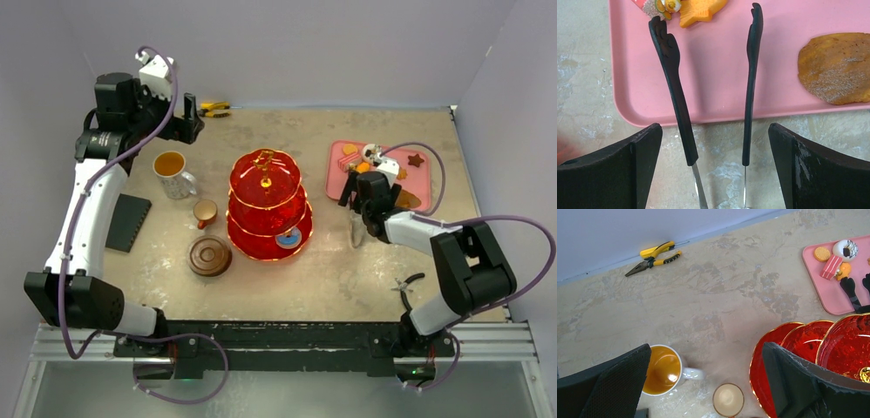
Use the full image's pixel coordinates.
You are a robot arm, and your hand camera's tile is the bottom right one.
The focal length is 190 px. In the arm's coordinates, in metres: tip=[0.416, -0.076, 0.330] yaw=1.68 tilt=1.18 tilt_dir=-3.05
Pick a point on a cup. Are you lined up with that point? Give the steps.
Cup: at (728, 399)
Where the gripper would land if lowered straight down: (709, 370)
Gap right in the picture ≈ 0.040 m
Gap up in the picture ≈ -0.061 m
Picture right, in the arm's axes = (cos(yaw), sin(yaw)) = (cos(1.68), sin(1.68)) = (-0.109, 0.994)
Picture up, in the arm's axes = (-sin(yaw), cos(yaw)) = (-0.994, -0.109)
Move = gap right × picture right + gap up × picture up = 0.040 × (-0.109, 0.994) + (-0.061) × (-0.994, -0.109) = (0.056, 0.046) m
New position = tip + move = (0.416, -0.076) + (0.056, 0.046) = (0.472, -0.030) m
Length of the move = √(0.056² + 0.046²) = 0.072 m
Lined up (within 0.02 m)? 0.072 ≥ 0.02, so no
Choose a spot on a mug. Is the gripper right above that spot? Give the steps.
Mug: at (660, 370)
Where the gripper would land if lowered straight down: (709, 370)
Gap right in the picture ≈ -0.111 m
Gap up in the picture ≈ -0.003 m
Picture right, in the arm's axes = (cos(yaw), sin(yaw)) = (cos(1.68), sin(1.68)) = (-0.109, 0.994)
Picture up, in the arm's axes = (-sin(yaw), cos(yaw)) = (-0.994, -0.109)
Move = gap right × picture right + gap up × picture up = -0.111 × (-0.109, 0.994) + (-0.003) × (-0.994, -0.109) = (0.015, -0.110) m
New position = tip + move = (0.416, -0.076) + (0.015, -0.110) = (0.431, -0.186) m
Length of the move = √(0.015² + (-0.110)²) = 0.111 m
Lined up (within 0.02 m)? 0.111 ≥ 0.02, so no
